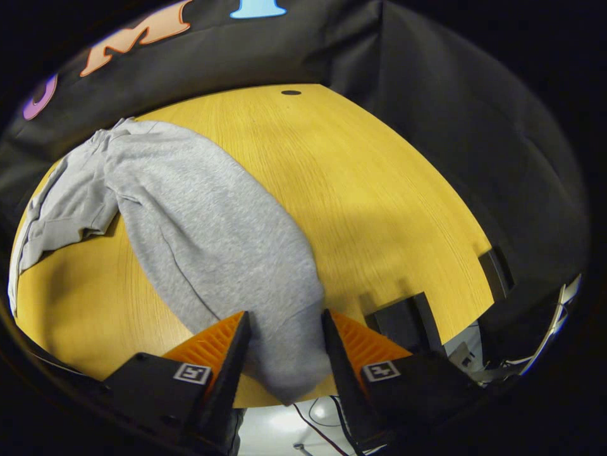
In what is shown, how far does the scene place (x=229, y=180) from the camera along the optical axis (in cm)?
21.1

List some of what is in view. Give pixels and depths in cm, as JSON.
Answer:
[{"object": "table", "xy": [387, 190], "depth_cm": 23.5}, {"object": "sleeve", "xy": [210, 246], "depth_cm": 16.7}]

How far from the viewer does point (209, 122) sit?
30.1cm

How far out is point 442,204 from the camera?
0.776 ft

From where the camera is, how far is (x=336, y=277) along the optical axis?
16.8 centimetres

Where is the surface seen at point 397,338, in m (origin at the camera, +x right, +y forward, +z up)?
(0.079, 0.130, -0.100)

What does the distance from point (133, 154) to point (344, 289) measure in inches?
14.33

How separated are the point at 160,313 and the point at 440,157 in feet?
2.615

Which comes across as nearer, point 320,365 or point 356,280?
point 320,365

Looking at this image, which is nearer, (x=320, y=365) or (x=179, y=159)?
(x=320, y=365)

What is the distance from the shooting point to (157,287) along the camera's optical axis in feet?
0.445

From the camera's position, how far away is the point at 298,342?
0.124 m

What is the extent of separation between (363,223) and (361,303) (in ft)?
0.294

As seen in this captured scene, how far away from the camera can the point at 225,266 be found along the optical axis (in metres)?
0.158

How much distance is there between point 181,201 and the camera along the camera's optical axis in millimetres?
191

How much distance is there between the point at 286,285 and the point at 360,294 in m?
0.064

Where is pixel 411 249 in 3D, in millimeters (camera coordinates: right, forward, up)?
(115, 191, -24)

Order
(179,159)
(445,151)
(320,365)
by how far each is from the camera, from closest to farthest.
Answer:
(320,365), (179,159), (445,151)
